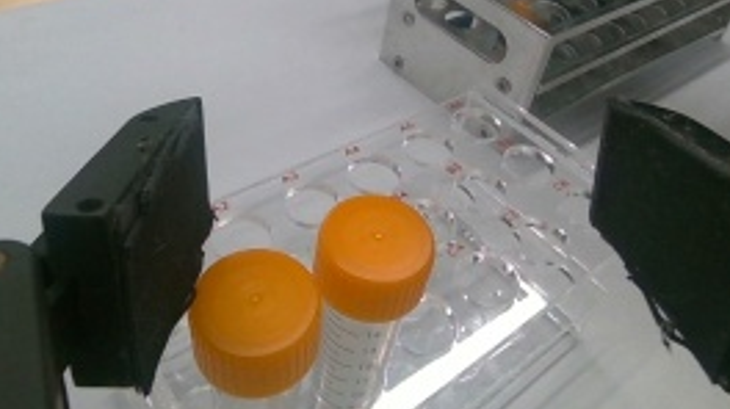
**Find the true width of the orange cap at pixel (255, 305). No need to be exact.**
0.02 m

